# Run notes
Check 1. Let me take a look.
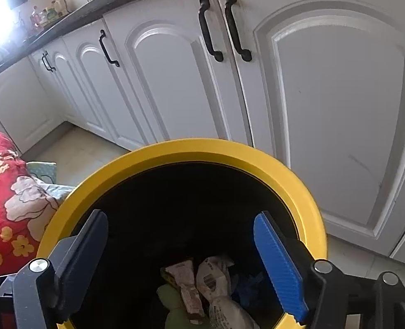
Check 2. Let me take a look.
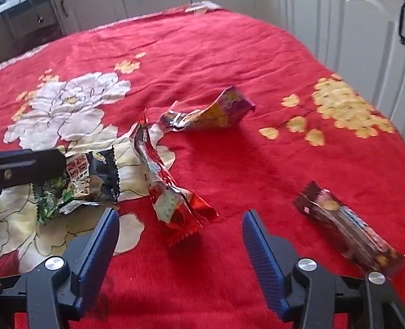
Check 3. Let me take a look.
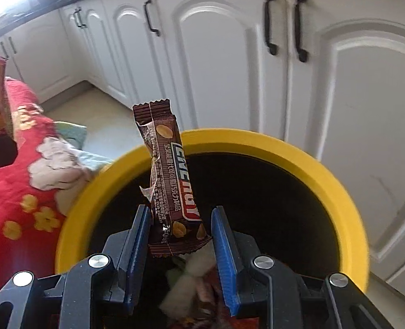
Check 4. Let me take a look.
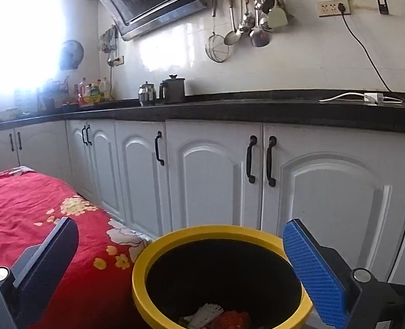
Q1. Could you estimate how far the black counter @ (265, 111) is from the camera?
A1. around 585 mm

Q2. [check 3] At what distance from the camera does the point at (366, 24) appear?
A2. around 257 mm

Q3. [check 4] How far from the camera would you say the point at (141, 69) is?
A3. around 1832 mm

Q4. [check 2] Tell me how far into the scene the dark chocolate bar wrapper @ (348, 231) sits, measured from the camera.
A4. around 125 mm

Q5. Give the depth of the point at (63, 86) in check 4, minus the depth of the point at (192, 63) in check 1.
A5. 1539 mm

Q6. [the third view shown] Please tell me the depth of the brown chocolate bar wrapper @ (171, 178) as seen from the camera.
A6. around 121 mm

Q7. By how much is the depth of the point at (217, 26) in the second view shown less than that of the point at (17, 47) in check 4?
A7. 1299 mm

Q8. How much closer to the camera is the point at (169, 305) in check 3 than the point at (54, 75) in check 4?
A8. 1681 mm

